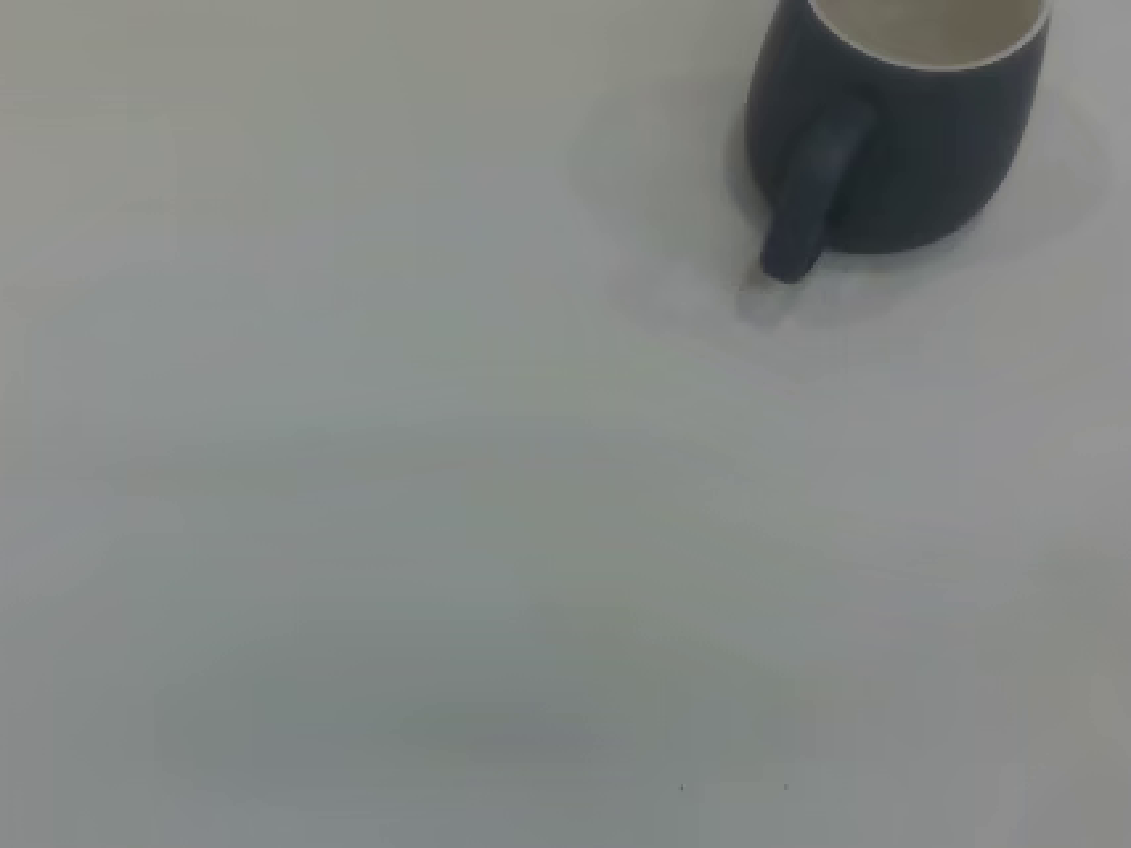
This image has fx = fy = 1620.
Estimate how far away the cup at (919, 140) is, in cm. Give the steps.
Physical span ≈ 8.9 cm
Opposite edges: (748, 140), (1018, 140)
Apparent span = 1018 − 748 = 270 px
Depth = focal length × physical span / apparent span = 1620 × 8.9 / 270 = 53.4 cm
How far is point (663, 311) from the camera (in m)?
0.571
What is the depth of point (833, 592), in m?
0.526
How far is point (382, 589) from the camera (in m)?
0.524
